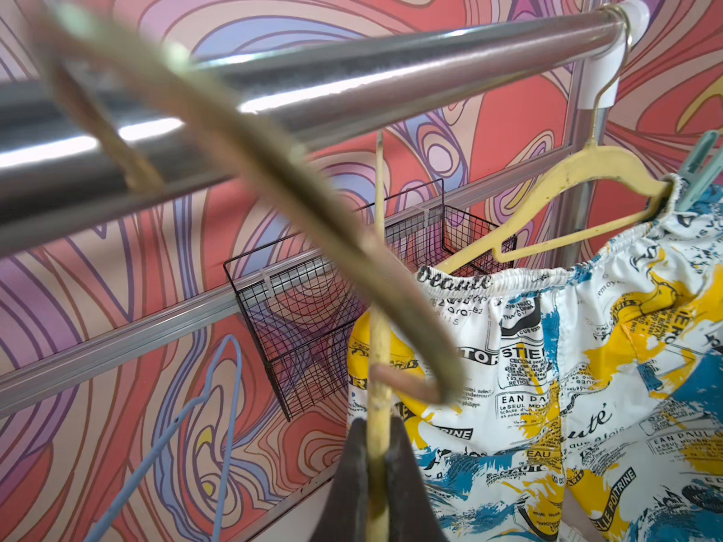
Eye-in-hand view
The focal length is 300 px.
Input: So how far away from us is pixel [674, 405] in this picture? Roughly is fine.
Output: about 31 cm
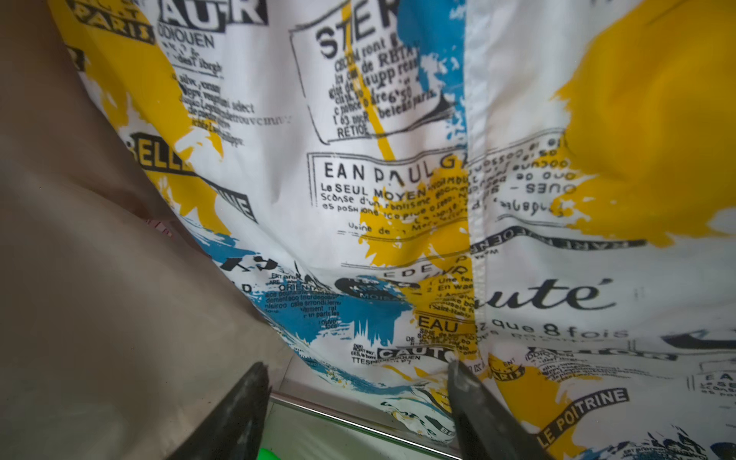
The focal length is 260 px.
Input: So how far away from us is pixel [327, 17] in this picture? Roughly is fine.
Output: about 8 cm
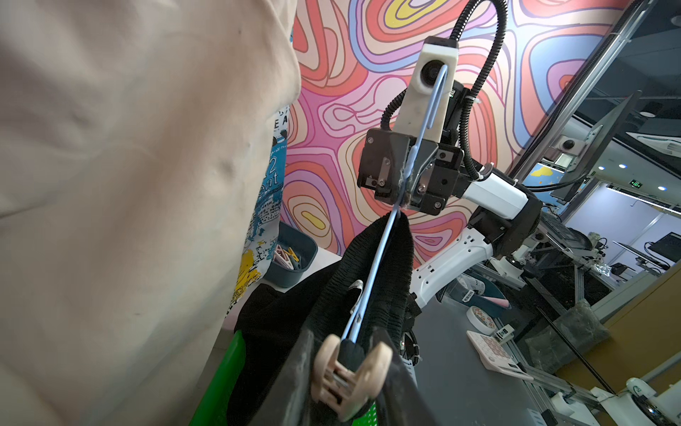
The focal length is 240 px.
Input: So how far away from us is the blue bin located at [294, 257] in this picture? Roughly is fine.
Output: about 65 cm
